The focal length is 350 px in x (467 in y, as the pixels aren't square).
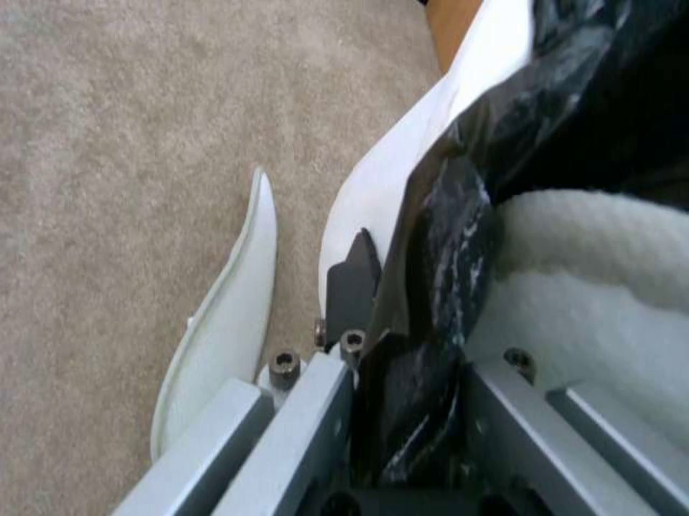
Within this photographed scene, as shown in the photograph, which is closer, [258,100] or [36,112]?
[36,112]

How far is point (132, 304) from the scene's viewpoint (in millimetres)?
347

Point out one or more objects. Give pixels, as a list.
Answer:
- black liner (431,288)
- white slipper (595,288)

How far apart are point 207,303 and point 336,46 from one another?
51.8 cm

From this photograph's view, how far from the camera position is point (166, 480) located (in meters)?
0.062

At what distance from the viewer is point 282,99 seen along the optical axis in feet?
1.809

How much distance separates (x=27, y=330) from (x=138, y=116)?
0.220 meters

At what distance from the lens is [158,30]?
19.49 inches

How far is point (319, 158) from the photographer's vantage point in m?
0.537

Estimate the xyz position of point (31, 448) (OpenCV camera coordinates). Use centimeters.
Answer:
(-24.8, 11.5, 27.7)

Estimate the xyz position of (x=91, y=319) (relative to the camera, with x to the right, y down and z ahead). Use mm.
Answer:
(-237, 45, 327)

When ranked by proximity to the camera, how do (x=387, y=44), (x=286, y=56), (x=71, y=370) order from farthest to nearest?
(x=387, y=44) → (x=286, y=56) → (x=71, y=370)

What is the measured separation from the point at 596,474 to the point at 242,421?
0.221 ft

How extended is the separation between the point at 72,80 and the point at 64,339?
24.3 centimetres

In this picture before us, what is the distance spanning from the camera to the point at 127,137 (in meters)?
0.413

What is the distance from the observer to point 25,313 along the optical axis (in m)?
0.307

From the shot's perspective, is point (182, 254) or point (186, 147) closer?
point (182, 254)

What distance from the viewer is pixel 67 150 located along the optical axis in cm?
37.7
